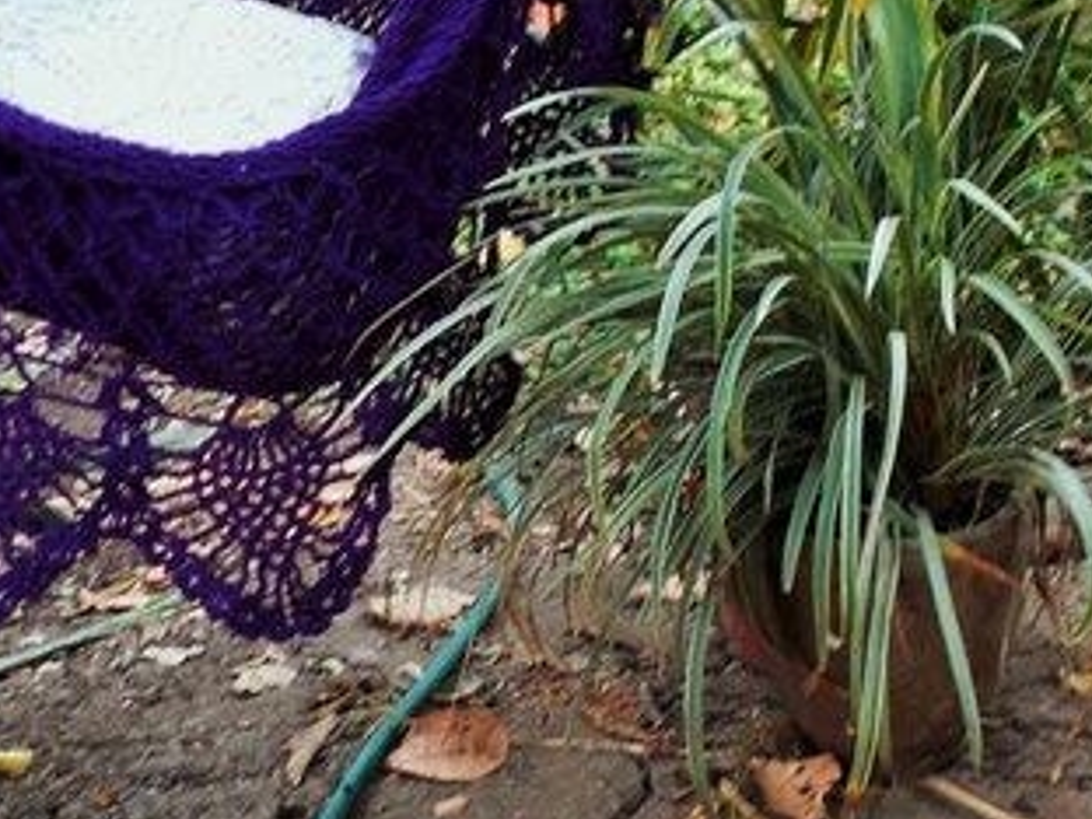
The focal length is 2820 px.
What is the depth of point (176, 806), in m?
2.48
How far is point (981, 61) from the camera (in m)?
2.24
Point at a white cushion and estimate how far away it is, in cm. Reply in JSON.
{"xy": [138, 50], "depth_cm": 242.4}
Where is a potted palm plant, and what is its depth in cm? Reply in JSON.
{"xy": [855, 106], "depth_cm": 222.3}
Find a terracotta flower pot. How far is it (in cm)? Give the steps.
Location: (908, 645)
Endpoints: (771, 684), (1030, 582)
Span in the image = sqrt((1030 - 771)^2 + (684 - 582)^2) = 278 px
Real span ≈ 22.4 cm
Distance from the camera = focal length * real span / span in the image = 2820 * 22.4 / 278 = 227.2 cm
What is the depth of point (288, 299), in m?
2.30
